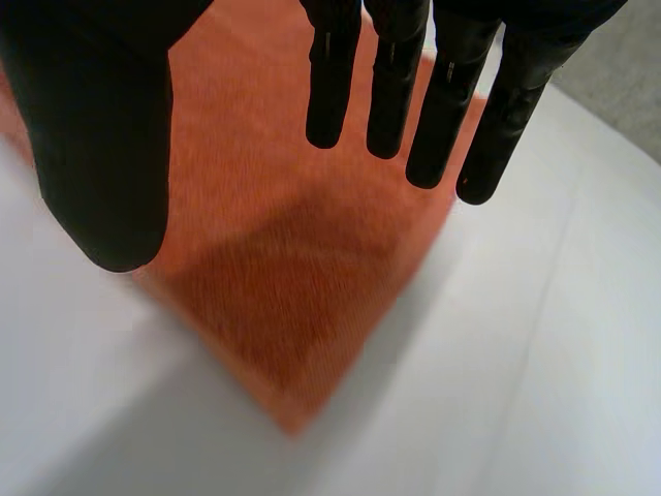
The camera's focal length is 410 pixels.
Input: Which of point (495, 306) and point (193, 49) is the camera farther from?
Output: point (193, 49)
Input: Which of point (406, 443) and point (355, 281) is the camera farther from?
Output: point (355, 281)
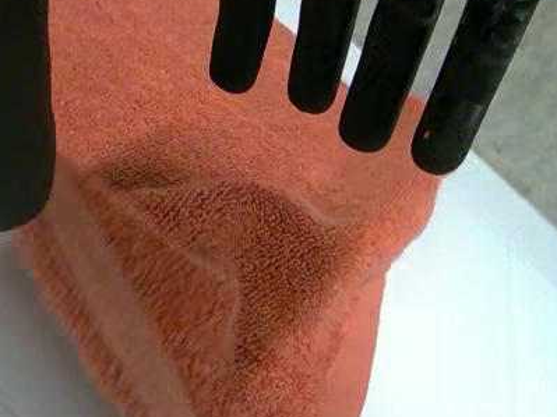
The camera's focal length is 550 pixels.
Input: Which of point (288, 0) and point (482, 329) is the camera farther from?
Output: point (288, 0)
Input: Which of point (550, 117) and point (441, 194) is the camera farther from?
Output: point (550, 117)
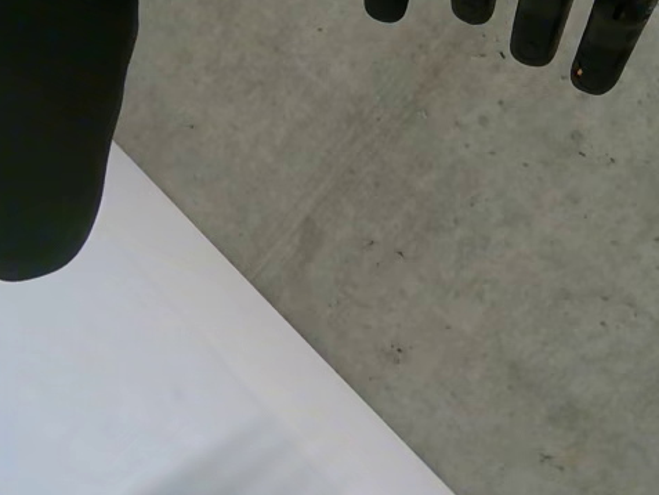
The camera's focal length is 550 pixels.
Input: Which of point (651, 302) and point (438, 317) is the camera farther from?
Output: point (438, 317)
Input: Which of point (145, 361) and point (163, 260) is the camera farther from?
Output: point (163, 260)
